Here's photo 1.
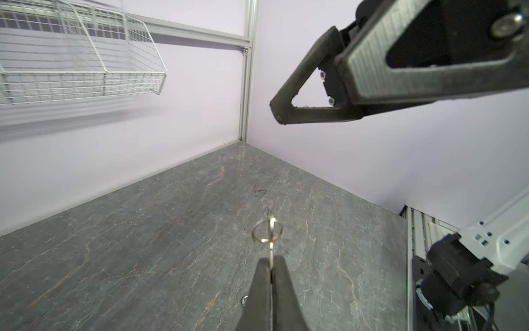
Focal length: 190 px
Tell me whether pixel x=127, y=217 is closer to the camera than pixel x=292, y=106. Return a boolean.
false
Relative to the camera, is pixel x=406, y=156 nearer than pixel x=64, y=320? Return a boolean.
false
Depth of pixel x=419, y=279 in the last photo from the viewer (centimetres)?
~40.8 centimeters
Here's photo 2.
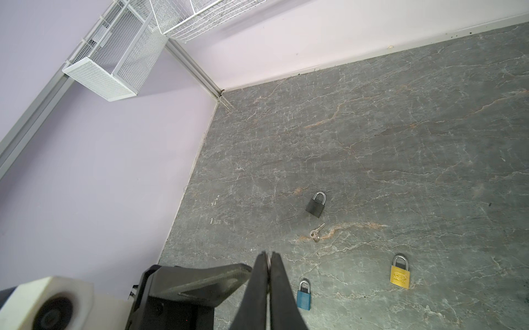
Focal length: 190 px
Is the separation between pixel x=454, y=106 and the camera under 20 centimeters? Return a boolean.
false
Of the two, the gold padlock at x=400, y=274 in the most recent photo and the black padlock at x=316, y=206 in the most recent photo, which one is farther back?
the black padlock
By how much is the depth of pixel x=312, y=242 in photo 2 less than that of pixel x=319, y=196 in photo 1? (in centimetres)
23.1 centimeters
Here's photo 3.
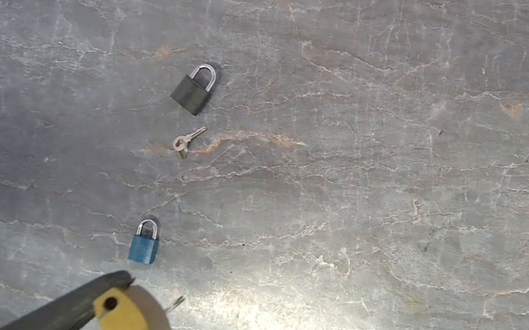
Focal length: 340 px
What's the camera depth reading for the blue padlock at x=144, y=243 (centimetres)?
~39.7 centimeters
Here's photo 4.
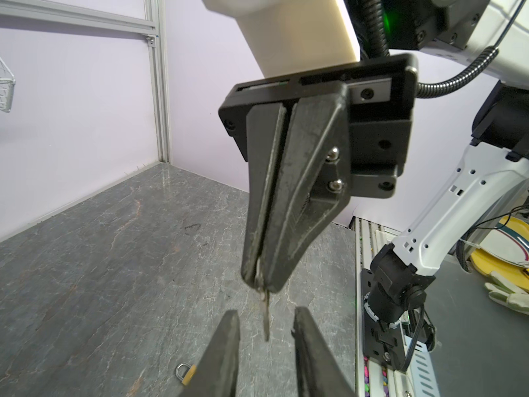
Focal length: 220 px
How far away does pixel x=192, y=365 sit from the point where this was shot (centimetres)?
~33.6 centimeters
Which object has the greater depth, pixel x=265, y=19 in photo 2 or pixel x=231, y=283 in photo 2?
pixel x=265, y=19 in photo 2
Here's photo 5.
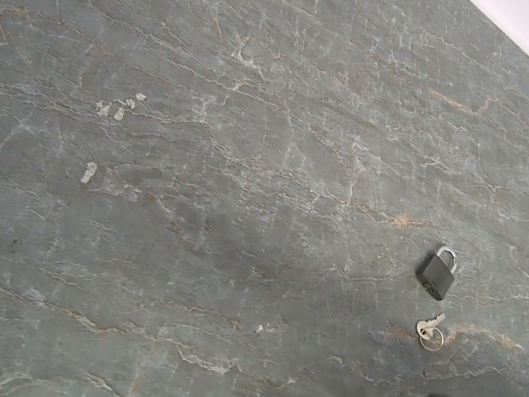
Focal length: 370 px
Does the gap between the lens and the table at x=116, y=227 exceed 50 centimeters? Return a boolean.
false
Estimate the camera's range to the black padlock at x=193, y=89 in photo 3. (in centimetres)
~39.0 centimeters
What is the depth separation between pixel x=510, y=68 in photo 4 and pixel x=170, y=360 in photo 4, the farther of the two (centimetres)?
~12.8 centimeters
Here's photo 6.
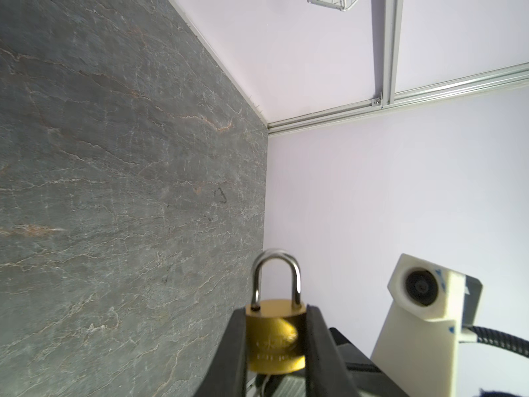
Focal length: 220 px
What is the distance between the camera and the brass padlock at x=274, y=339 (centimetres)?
~7.7 centimeters
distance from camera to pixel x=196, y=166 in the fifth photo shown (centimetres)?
~30.6 centimeters
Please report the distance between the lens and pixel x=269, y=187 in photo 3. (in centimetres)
~37.0 centimeters
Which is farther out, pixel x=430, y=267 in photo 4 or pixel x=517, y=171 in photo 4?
pixel x=430, y=267 in photo 4
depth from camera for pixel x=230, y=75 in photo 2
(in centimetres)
~73.9 centimeters
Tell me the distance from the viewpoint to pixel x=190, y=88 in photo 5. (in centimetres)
~32.5 centimeters
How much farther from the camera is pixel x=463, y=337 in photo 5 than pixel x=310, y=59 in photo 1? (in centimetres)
21.7 centimeters
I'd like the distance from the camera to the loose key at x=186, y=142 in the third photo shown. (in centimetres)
~39.6 centimeters
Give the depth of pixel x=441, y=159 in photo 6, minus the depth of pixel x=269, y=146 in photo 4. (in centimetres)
49.7 centimeters
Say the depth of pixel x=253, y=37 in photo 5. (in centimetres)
~36.3 centimeters
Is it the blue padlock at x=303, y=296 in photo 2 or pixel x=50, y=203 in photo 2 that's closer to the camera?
the blue padlock at x=303, y=296 in photo 2
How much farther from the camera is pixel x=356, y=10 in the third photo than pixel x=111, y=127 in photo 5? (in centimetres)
5.9 centimeters
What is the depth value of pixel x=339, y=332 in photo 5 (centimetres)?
~30.4 centimeters
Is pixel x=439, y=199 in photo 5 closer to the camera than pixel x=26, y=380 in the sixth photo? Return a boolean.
false
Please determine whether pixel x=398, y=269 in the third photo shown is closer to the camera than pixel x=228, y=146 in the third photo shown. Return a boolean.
true
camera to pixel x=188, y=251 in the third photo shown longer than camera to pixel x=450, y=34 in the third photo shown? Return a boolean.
true
